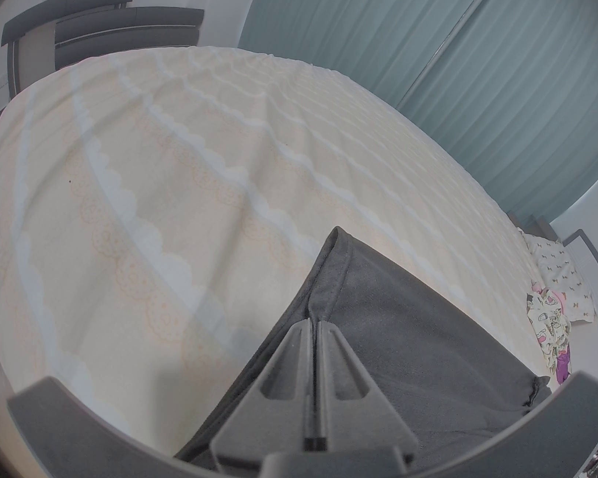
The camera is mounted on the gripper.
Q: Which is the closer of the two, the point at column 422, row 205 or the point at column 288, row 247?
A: The point at column 288, row 247
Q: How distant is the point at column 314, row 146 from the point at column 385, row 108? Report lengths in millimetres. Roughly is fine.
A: 767 mm
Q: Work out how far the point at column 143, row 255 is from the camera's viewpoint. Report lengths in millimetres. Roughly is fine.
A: 87 mm
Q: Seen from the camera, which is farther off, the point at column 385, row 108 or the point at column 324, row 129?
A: The point at column 385, row 108
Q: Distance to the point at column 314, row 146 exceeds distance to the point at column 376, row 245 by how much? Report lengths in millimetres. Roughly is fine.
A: 52 mm
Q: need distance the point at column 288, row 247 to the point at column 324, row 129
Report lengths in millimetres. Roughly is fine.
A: 216 mm
